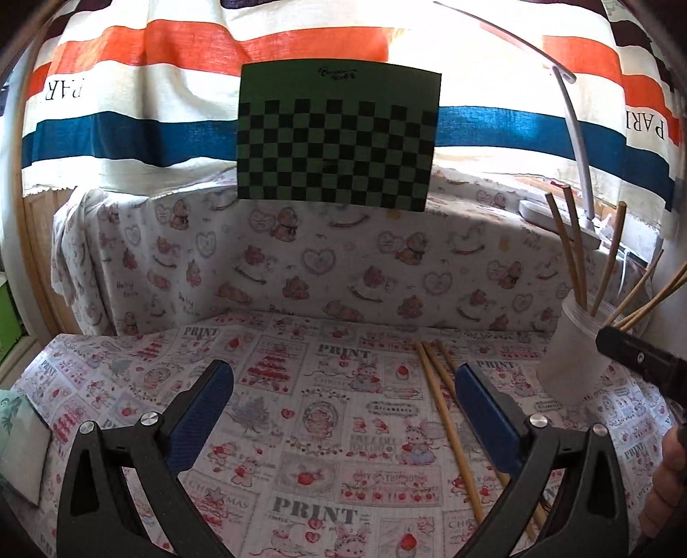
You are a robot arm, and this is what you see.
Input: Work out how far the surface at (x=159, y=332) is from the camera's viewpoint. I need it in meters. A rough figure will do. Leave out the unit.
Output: 0.29
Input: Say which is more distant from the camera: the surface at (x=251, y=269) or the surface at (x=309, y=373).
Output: surface at (x=251, y=269)
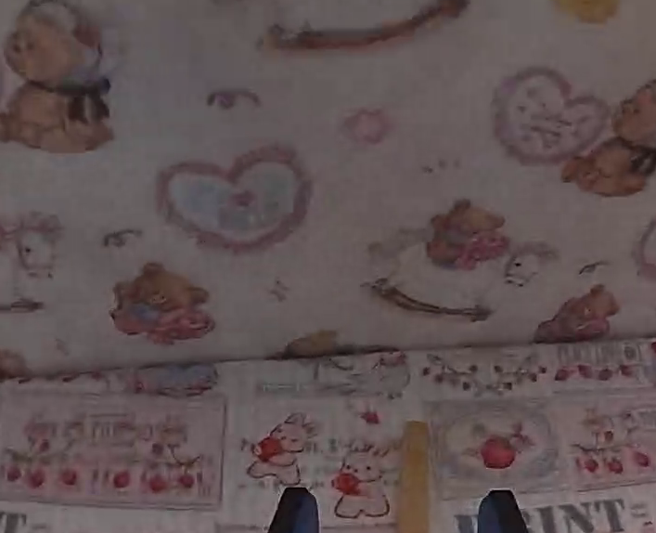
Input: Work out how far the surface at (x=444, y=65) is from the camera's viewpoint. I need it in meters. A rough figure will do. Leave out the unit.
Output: 0.11
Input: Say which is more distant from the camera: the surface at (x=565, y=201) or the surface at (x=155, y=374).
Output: surface at (x=155, y=374)
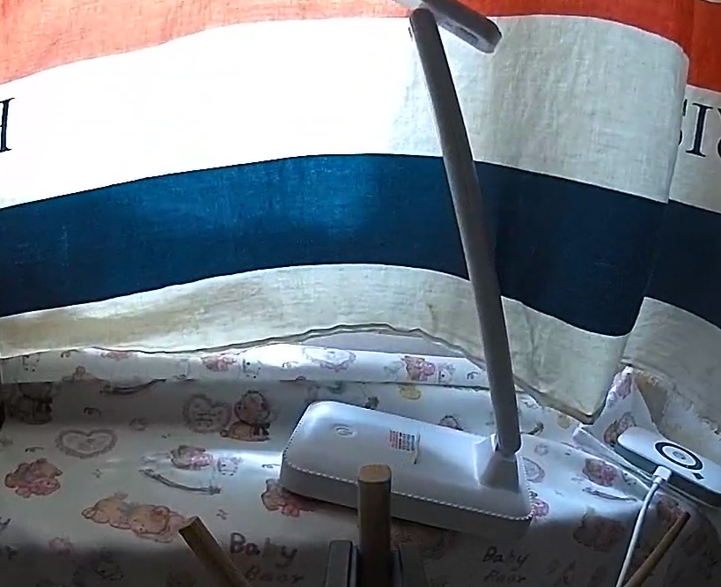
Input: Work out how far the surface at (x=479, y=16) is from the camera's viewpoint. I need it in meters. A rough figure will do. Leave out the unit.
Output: 0.22
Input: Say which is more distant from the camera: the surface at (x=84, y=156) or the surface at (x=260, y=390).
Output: surface at (x=260, y=390)
